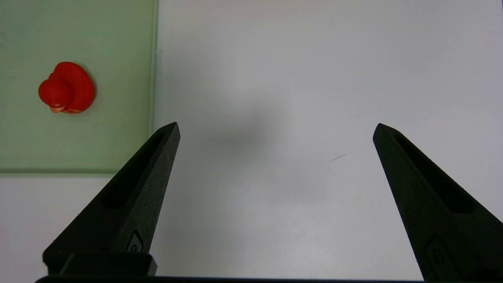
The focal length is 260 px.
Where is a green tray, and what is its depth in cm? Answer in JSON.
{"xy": [96, 33], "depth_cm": 27.8}
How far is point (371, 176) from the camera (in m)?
0.278
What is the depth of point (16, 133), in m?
0.266
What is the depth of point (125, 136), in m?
0.270
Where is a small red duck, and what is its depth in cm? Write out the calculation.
Position in the image: (67, 89)
Endpoints: (51, 111), (85, 71)
Apparent size = sqrt((85 - 51)**2 + (111 - 71)**2) = 52 px
Actual size ~ 5.0 cm
Depth = focal length * actual size / apparent size = 260 * 5.0 / 52 = 25.0 cm
